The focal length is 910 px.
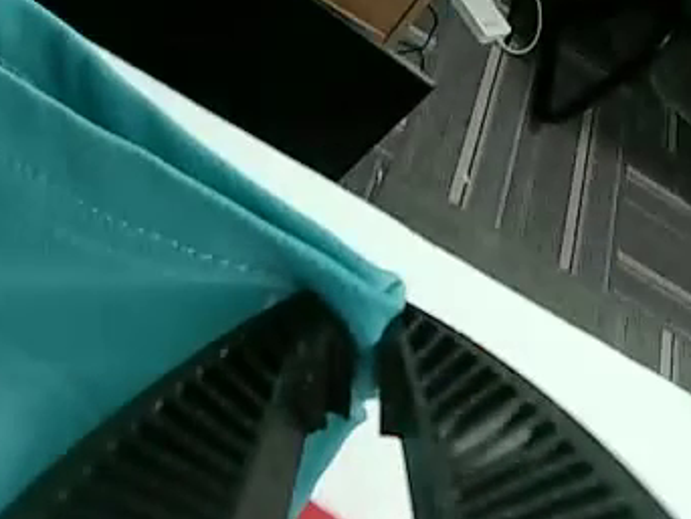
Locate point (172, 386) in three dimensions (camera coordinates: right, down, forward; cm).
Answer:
(-2.0, 1.5, 11.1)

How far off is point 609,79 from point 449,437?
1.773 meters

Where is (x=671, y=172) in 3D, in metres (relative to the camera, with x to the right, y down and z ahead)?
(0.694, -0.183, 1.890)

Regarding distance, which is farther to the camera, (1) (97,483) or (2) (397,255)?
(2) (397,255)

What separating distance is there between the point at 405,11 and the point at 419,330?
1.408 meters

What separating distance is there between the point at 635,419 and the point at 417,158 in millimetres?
1129

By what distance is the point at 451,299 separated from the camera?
0.490 m

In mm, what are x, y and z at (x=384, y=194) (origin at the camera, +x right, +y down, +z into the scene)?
(66, -109, 1534)

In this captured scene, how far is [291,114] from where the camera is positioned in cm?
124.1

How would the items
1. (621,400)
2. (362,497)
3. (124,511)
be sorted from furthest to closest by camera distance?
(621,400)
(362,497)
(124,511)

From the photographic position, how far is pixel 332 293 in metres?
0.135

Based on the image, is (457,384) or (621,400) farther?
(621,400)

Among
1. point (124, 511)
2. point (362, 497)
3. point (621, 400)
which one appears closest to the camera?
point (124, 511)

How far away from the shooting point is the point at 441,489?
9.5 centimetres

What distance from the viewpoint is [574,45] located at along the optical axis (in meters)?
1.936

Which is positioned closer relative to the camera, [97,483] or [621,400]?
[97,483]

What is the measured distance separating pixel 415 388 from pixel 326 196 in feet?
1.248

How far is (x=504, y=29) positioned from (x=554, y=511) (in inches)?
71.38

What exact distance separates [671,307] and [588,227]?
0.215 meters

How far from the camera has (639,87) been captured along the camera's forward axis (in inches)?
78.36

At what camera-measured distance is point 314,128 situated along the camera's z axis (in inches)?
49.09

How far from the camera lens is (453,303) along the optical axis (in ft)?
1.609

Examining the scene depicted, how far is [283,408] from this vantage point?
0.113 m
